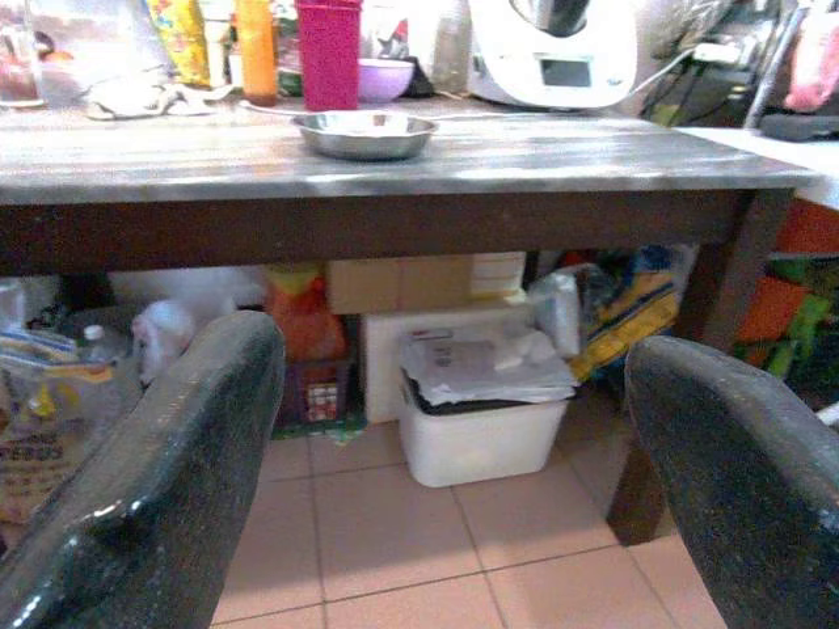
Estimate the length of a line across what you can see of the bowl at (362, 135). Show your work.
Physical size ≈ 12.9 cm
Endpoints: (302, 135), (430, 135)
Size in pixels = 430 - 302 = 128 px
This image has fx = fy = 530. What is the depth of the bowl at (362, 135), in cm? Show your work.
Depth = focal length * physical size / size in pixels = 530 * 12.9 / 128 = 53.4 cm
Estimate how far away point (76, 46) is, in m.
0.833
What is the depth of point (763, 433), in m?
0.065
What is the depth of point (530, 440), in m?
1.036
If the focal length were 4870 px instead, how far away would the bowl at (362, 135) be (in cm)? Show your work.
Depth = focal length * physical size / size in pixels = 4870 * 12.9 / 128 = 490.8 cm
